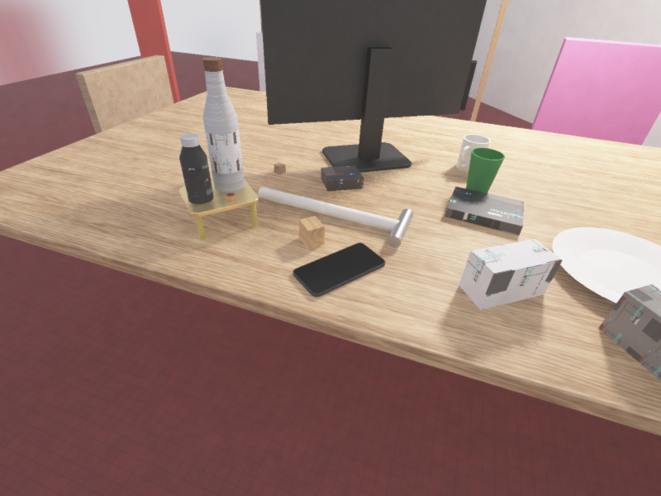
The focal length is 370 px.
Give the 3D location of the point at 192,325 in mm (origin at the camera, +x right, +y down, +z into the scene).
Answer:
(-510, 287, 1356)

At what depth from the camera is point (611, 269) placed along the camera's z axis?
2.190 feet

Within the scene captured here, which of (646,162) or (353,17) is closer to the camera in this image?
(353,17)

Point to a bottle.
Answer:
[221, 131]

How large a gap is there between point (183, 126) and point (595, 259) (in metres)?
1.161

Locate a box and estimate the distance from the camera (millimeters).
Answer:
(508, 273), 540 millimeters

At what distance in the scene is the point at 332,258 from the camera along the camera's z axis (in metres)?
0.652

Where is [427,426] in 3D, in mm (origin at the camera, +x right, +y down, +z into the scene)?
(288, 531, 1085)

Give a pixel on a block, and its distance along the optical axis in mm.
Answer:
(311, 231), 666 mm

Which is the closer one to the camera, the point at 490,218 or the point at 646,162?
the point at 490,218

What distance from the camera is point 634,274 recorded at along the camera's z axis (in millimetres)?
657

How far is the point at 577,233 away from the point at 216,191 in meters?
0.726

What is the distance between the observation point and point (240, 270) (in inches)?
24.72

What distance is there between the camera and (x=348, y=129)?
4.005ft

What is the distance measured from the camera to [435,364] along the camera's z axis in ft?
1.698

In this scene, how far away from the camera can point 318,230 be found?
26.44 inches

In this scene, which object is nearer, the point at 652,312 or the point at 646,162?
the point at 652,312

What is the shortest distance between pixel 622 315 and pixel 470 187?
44.4cm

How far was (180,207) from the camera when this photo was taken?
785 mm

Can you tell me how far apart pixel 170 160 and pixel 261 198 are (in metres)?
0.325
